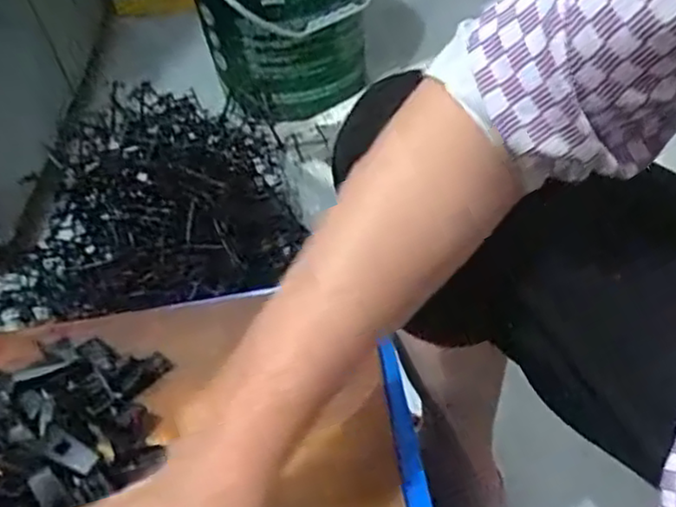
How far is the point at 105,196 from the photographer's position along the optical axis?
0.883 m

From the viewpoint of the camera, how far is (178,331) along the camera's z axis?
19.72 inches

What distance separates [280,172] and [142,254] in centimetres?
22.7

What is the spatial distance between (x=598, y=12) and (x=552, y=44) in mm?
22

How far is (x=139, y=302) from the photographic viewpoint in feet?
2.778

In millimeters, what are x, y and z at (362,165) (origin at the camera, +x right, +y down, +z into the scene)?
(13, -42, 341)

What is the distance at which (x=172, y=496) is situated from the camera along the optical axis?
11.80 inches

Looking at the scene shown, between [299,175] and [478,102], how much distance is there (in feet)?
2.240

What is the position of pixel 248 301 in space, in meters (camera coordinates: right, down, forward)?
(-0.063, 0.036, 0.514)

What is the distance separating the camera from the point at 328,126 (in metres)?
0.958

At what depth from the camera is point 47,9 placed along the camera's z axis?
1406 mm

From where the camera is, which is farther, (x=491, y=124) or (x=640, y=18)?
(x=491, y=124)

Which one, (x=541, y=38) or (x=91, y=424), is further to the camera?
(x=91, y=424)

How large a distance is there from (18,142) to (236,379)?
968 millimetres

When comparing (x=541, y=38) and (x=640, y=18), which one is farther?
(x=541, y=38)

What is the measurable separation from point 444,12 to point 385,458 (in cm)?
120.5

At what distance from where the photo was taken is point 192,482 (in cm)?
29.9

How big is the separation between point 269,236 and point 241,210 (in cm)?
5.0

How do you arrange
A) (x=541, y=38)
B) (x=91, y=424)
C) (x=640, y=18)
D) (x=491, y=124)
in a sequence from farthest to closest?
(x=91, y=424)
(x=491, y=124)
(x=541, y=38)
(x=640, y=18)

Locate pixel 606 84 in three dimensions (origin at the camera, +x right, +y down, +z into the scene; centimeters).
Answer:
(11.2, -7.0, 27.7)

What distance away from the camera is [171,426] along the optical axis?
0.446 m

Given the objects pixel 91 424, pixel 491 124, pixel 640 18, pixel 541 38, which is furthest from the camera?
pixel 91 424

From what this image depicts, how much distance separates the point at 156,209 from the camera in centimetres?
87.2
